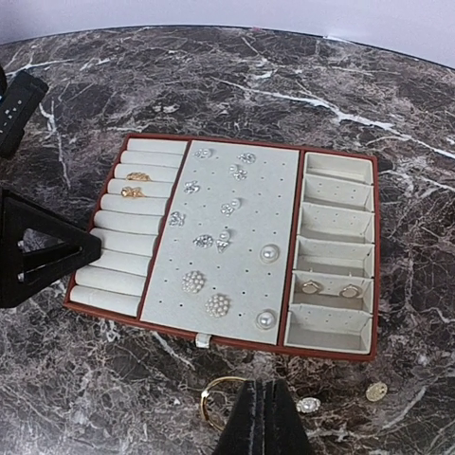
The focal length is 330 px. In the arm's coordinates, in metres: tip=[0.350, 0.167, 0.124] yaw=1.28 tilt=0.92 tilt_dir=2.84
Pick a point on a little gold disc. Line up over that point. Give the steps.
Little gold disc: at (376, 391)
Where the gripper would land: (262, 387)
Error right in the image ~ 0.075 m
Error up in the image ~ -0.007 m
Image right, in the arm's axes = (cos(yaw), sin(yaw)) = (cos(1.28), sin(1.28)) = (0.287, 0.958)
Image up, in the arm's axes = (-sin(yaw), cos(yaw)) = (-0.958, 0.287)
Move = error right * image right + error up * image up = 0.075 * (0.287, 0.958) + (-0.007) * (-0.958, 0.287) = (0.028, 0.070) m
Goal = tip + move = (0.350, 0.167) + (0.028, 0.070) = (0.378, 0.237) m
Distance to move = sqrt(0.028**2 + 0.070**2) = 0.075 m
Lined up to begin with (within 0.02 m)? 0.075 >= 0.02, so no
